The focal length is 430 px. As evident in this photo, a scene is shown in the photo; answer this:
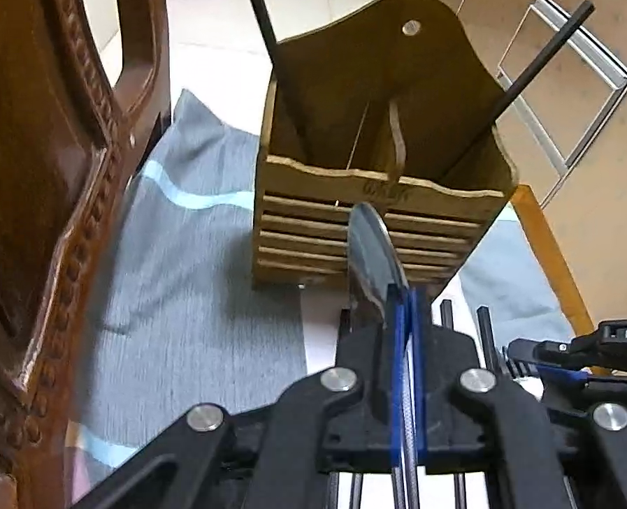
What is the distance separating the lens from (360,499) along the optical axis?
22.5 cm

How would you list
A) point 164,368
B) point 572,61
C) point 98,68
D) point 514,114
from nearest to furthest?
point 98,68 < point 164,368 < point 572,61 < point 514,114

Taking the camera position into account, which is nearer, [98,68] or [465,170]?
[98,68]

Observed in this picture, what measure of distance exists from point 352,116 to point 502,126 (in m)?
0.90

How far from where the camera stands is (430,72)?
0.22 meters

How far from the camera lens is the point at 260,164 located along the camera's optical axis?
0.21m

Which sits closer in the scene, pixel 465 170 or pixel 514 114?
pixel 465 170

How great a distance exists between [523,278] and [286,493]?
0.33m

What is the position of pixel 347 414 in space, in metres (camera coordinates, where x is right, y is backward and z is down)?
(0.006, -0.081, 0.032)

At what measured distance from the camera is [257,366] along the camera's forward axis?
27.2 cm

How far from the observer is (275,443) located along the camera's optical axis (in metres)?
0.07

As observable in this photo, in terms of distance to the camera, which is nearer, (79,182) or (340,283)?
(79,182)

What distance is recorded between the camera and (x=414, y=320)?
0.11m

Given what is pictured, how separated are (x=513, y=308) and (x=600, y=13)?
720 millimetres

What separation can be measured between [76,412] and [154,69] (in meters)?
0.23

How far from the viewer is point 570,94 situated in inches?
28.31

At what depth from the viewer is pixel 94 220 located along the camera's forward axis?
215 millimetres

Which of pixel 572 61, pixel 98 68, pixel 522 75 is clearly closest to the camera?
pixel 98 68

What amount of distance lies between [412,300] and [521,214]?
35.3 centimetres

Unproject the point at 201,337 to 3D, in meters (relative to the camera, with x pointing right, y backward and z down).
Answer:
(-0.075, -0.275, 0.056)

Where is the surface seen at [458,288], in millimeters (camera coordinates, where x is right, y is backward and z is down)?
(114, -330, 29)

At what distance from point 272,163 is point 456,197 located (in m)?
0.10

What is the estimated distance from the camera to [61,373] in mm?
171
